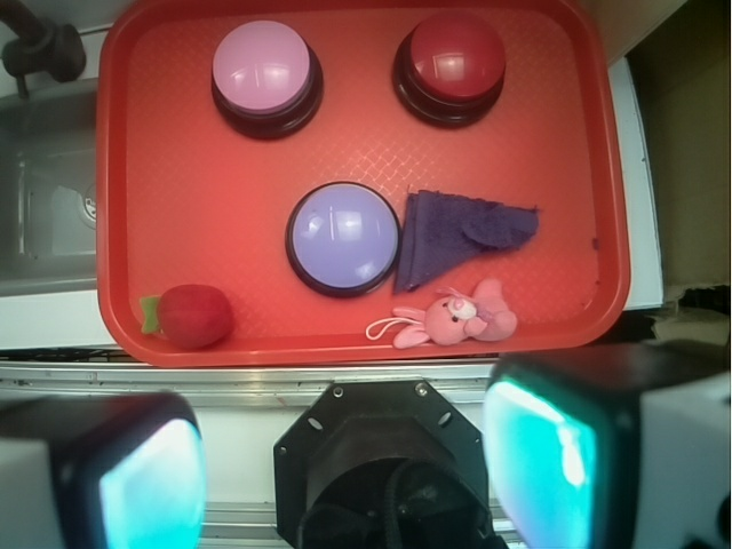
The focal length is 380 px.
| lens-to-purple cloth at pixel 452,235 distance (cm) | 28 |
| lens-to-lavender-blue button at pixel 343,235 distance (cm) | 26 |
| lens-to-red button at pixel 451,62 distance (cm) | 26 |
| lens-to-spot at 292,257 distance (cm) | 26 |
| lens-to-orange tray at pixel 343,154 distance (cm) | 29 |
